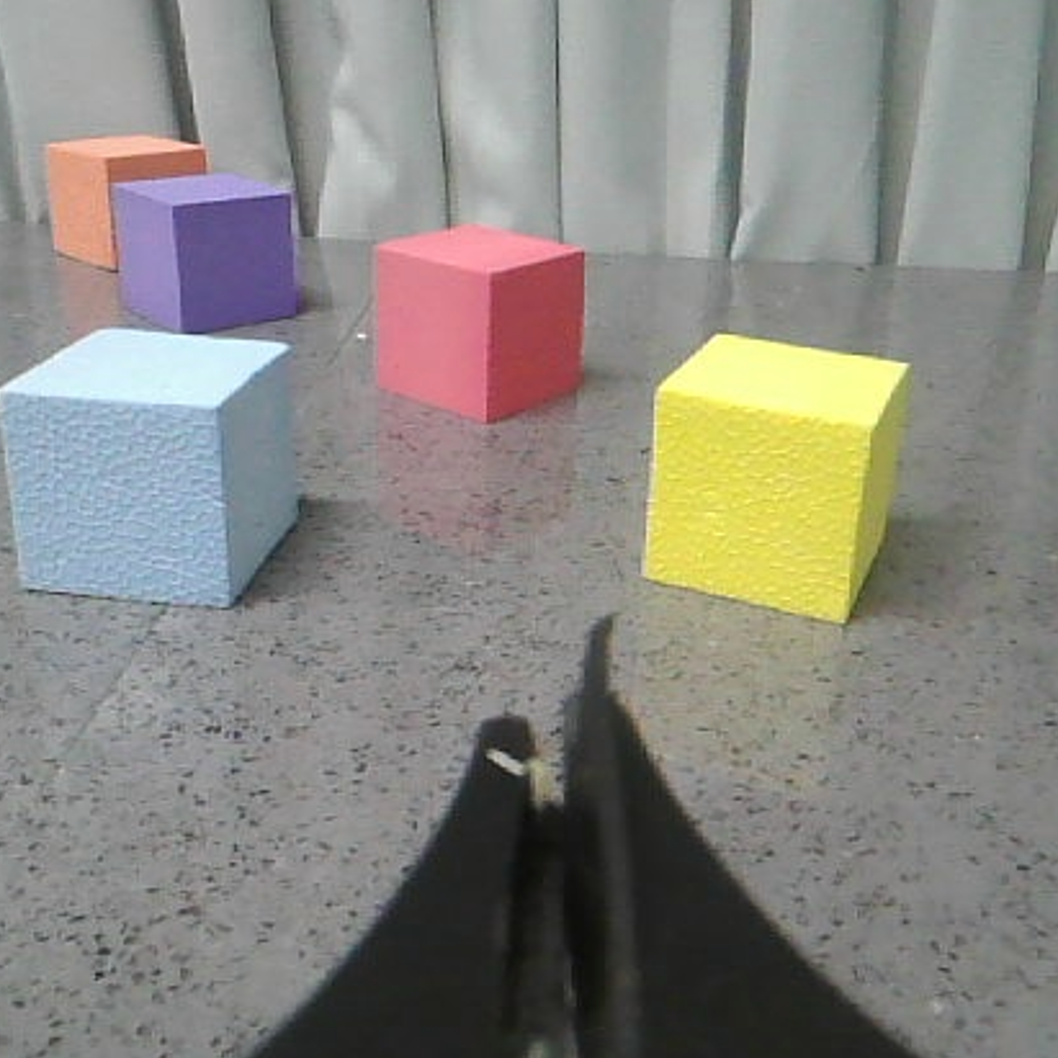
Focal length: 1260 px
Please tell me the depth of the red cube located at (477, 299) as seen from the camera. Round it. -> Maybe 47 centimetres.
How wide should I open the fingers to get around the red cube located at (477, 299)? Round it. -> That'd be about 8 centimetres.
